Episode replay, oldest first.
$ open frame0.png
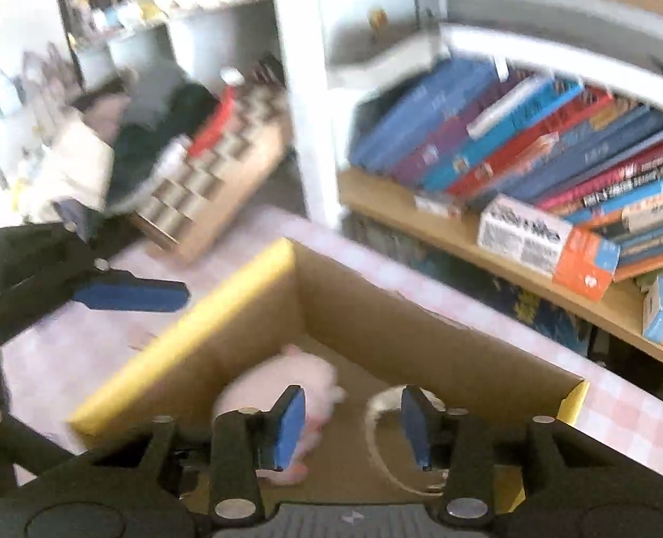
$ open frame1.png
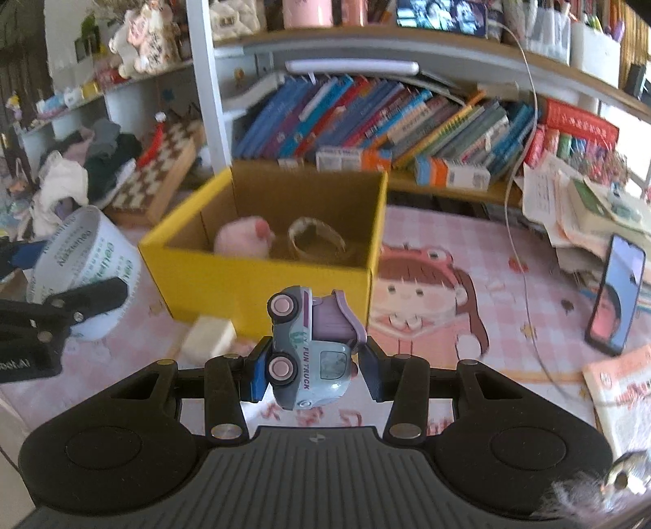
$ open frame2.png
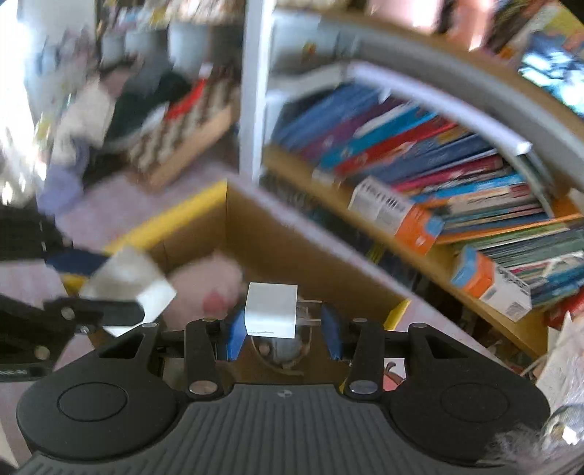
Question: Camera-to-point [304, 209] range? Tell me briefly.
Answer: About 521 mm from the camera.

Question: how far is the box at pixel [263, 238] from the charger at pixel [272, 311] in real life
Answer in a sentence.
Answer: It's about 188 mm.

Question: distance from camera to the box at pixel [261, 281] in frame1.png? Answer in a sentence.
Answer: That's 257 mm.

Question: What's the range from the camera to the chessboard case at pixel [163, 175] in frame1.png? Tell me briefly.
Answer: Approximately 533 mm.

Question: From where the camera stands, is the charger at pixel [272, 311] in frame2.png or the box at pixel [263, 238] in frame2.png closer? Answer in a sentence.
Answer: It's the charger.

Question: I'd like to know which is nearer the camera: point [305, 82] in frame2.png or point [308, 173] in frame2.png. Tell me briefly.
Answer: Point [305, 82] in frame2.png, by the look of it.

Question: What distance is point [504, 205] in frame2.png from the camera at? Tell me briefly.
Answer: Around 290 mm.

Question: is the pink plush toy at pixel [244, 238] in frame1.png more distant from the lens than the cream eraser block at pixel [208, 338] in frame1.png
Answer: yes

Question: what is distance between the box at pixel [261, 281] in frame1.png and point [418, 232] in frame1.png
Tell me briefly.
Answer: Best guess: 314 mm.

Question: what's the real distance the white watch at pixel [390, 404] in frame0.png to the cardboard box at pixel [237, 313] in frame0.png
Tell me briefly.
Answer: roughly 129 mm

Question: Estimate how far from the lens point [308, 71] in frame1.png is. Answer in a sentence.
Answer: Its depth is about 406 mm.

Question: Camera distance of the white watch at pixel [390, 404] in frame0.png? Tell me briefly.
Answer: Close to 262 mm.

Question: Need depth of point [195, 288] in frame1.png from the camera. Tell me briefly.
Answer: Close to 290 mm.

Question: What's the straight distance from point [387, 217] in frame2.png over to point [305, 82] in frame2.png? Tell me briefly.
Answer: 240 mm

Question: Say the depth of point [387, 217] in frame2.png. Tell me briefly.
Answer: Approximately 378 mm.

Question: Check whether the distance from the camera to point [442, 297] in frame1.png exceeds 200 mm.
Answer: yes

